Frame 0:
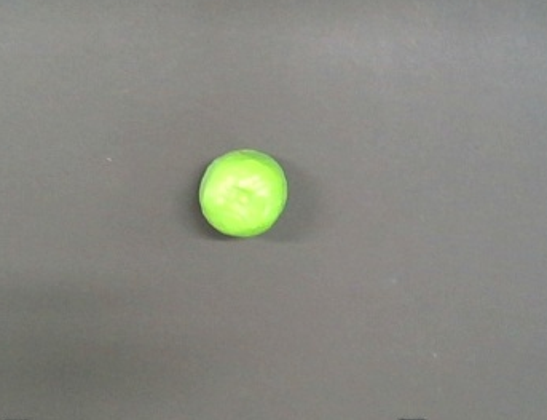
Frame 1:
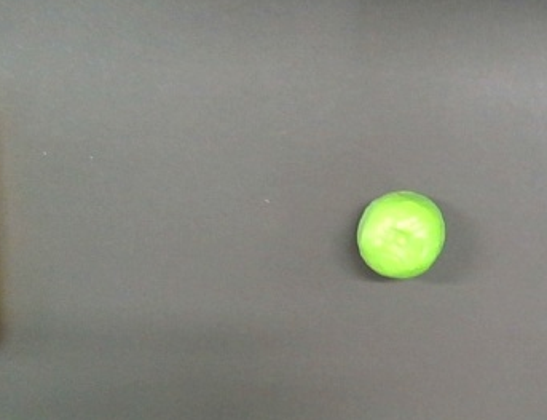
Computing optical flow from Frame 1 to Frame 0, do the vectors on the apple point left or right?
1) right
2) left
2
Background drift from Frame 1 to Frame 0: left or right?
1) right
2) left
2
